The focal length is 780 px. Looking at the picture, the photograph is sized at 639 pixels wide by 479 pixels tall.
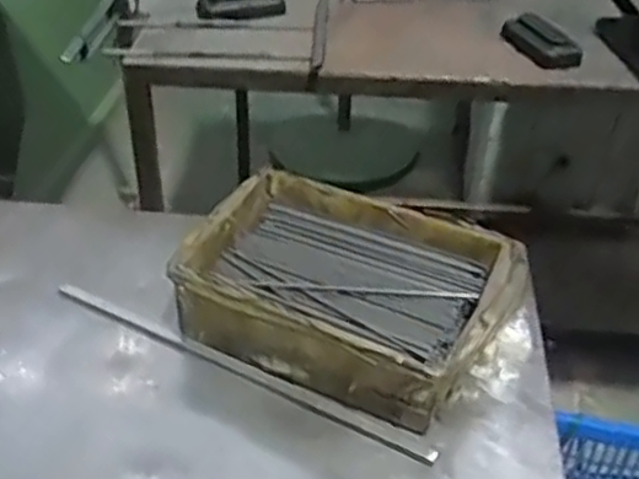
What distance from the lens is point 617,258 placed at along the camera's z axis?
1829mm

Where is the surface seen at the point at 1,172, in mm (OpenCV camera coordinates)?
(-846, -179, 2061)

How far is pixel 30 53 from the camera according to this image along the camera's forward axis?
1874mm

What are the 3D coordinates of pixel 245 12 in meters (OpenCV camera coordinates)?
(-0.089, -0.270, 0.945)

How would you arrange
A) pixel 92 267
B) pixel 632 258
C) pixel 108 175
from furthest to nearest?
pixel 108 175, pixel 632 258, pixel 92 267

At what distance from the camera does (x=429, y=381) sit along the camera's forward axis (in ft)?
1.78

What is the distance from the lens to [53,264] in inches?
28.06

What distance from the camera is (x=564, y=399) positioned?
1583 millimetres

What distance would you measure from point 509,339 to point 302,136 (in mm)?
1545

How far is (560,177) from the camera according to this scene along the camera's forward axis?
5.978 ft

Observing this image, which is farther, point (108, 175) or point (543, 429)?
point (108, 175)

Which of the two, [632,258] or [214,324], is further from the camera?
[632,258]

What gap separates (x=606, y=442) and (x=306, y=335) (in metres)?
0.73

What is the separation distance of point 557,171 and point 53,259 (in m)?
1.36

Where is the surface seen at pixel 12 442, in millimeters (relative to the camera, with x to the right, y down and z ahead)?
(-224, 149, 559)

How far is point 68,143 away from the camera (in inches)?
79.07

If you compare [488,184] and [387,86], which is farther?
[488,184]

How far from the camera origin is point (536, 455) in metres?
0.58

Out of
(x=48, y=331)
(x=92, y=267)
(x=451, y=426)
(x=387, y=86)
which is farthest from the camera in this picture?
(x=387, y=86)

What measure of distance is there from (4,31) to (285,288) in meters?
1.49

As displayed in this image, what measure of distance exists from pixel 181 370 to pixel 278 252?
0.420 ft

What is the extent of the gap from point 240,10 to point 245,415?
54.0 centimetres

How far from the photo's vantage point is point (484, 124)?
5.745ft
